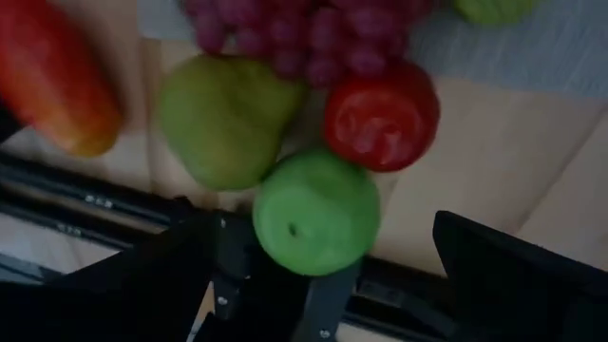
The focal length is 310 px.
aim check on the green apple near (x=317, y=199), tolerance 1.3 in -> Yes
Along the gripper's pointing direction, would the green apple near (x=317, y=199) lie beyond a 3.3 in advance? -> No
